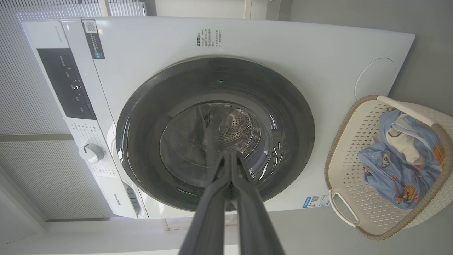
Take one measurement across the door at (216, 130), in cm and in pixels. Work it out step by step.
Real size ≈ 44.7 cm
Edge pixels: (120, 146), (312, 116)
Size in pixels = √((312 - 120)² + (146 - 116)²) = 194 px
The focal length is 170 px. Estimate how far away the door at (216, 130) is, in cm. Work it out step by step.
Distance from the camera = focal length × real size / size in pixels = 170 × 44.7 / 194 = 39.2 cm
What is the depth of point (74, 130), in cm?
42.6
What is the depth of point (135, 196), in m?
0.56
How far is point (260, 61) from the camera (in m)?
0.37
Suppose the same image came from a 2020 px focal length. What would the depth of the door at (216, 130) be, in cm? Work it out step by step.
Distance from the camera = focal length × real size / size in pixels = 2020 × 44.7 / 194 = 465.4 cm
